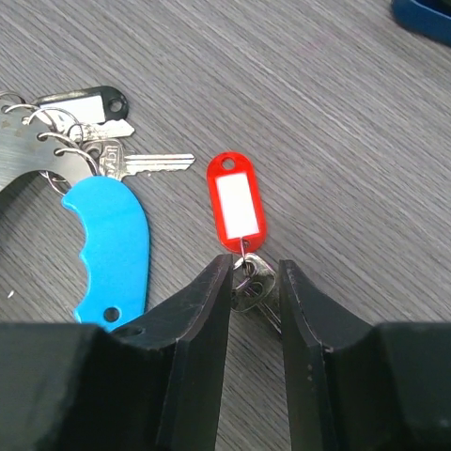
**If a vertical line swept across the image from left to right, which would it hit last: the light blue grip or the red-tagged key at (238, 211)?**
The red-tagged key.

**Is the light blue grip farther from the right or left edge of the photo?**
Right.

